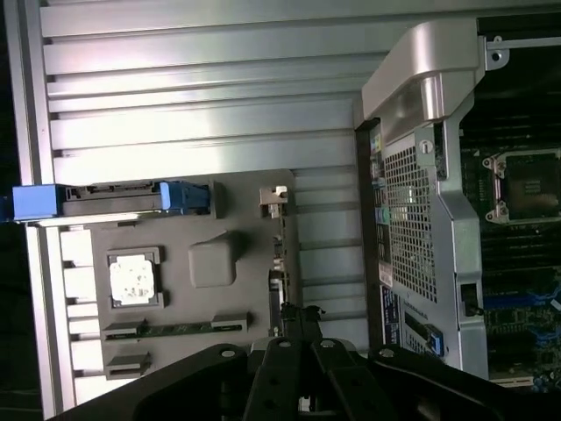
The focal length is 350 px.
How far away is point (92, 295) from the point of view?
1.215 feet

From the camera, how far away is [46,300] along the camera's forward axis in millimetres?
369

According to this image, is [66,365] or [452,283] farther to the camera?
[66,365]

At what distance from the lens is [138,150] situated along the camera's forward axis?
368 mm

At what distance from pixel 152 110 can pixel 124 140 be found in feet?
0.146

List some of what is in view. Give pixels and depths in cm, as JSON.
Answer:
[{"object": "gpu", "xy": [280, 262], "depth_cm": 29.1}]

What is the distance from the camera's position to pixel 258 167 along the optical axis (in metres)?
0.368

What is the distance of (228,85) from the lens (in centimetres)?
36.7

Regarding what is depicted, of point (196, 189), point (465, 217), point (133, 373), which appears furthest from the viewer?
point (133, 373)

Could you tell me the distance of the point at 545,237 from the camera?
1.165 ft

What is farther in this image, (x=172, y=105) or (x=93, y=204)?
(x=172, y=105)

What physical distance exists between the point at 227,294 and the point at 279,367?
0.931 feet

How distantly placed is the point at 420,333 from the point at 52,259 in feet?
1.252

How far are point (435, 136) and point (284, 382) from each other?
0.192 m

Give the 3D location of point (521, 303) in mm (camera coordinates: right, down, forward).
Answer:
(252, 93, 355)

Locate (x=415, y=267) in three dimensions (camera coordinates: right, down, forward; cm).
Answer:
(10.5, 4.0, 26.6)

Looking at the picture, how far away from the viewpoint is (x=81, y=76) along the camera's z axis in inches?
14.47

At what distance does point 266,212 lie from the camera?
338 millimetres
